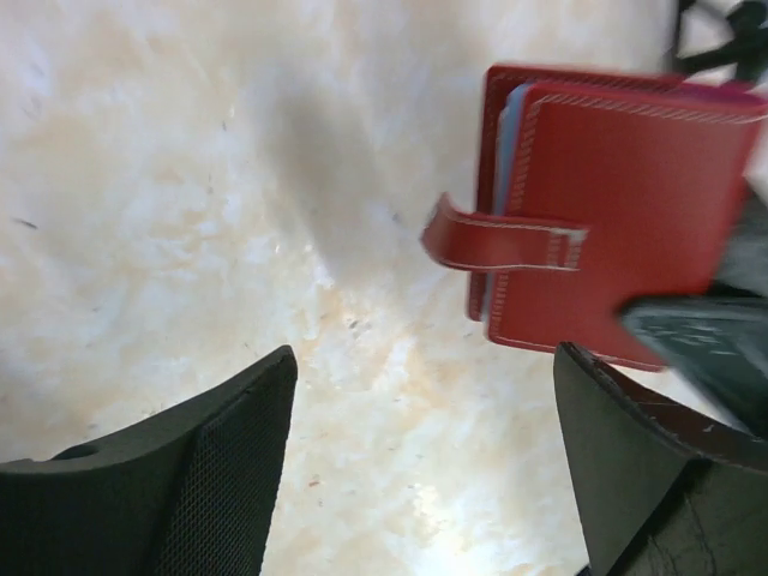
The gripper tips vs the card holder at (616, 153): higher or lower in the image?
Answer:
Lower.
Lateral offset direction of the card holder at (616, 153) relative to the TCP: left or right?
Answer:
Right.
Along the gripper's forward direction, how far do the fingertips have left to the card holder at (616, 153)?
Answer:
47 mm.
